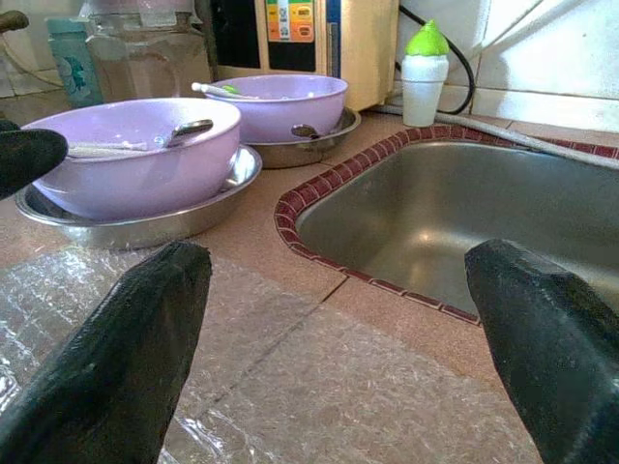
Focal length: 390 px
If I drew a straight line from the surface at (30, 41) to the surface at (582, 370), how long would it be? 945 mm
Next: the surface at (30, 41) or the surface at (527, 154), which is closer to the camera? the surface at (527, 154)
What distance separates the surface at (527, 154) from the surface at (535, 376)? 423 mm
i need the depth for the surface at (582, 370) 61 mm
